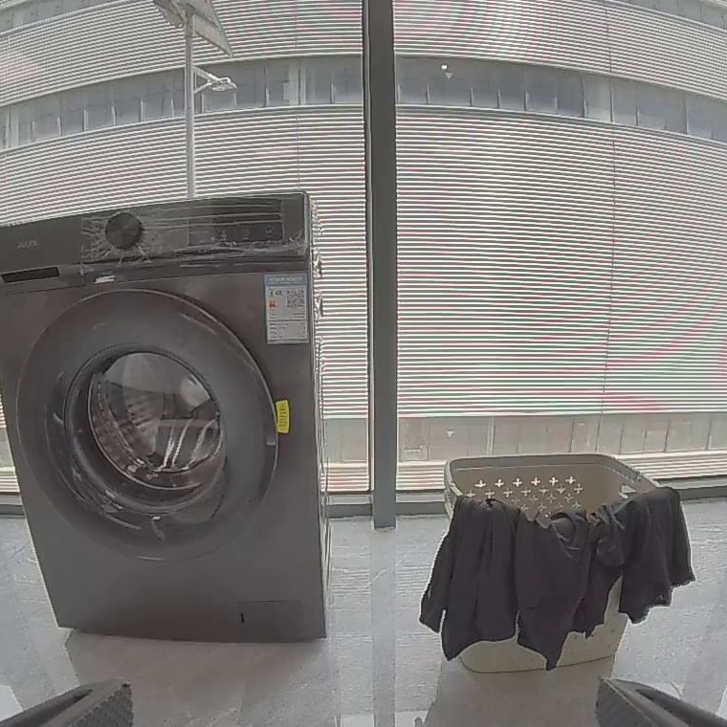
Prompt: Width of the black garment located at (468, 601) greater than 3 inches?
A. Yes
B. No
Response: A. Yes

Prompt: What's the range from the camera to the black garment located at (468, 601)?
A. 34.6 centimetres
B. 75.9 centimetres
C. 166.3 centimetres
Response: B. 75.9 centimetres

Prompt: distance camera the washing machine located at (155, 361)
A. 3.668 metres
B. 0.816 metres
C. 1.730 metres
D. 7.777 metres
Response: B. 0.816 metres

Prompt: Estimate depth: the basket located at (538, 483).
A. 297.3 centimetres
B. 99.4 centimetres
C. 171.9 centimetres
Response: B. 99.4 centimetres

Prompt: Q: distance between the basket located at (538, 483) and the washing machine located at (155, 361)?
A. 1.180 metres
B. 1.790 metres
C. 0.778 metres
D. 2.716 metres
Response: C. 0.778 metres

